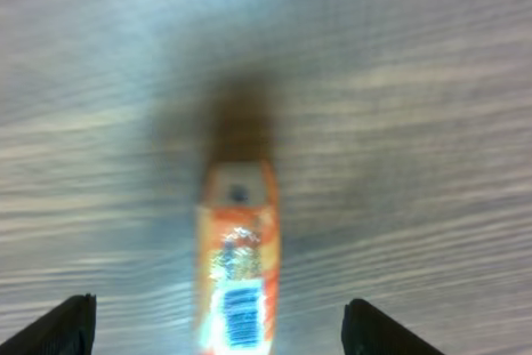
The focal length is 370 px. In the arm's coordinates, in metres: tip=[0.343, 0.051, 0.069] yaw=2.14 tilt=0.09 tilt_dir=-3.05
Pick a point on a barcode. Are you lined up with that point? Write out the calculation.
Barcode: pixel (241, 299)
Going straight down, the gripper lands at: (218, 262)
Gap right in the picture: about 0.008 m
Gap up in the picture: about -0.015 m
Picture right, in the arm's axes = (cos(yaw), sin(yaw)) = (cos(2.14), sin(2.14)) = (-0.539, 0.842)
Picture up, in the arm's axes = (-sin(yaw), cos(yaw)) = (-0.842, -0.539)
Move = gap right * picture right + gap up * picture up = 0.008 * (-0.539, 0.842) + (-0.015) * (-0.842, -0.539) = (0.008, 0.015) m
Goal = tip + move = (0.343, 0.051) + (0.008, 0.015) = (0.351, 0.066) m
Distance to move = sqrt(0.008^2 + 0.015^2) = 0.017 m
Lined up (within 0.02 m)? 0.017 < 0.02, so yes
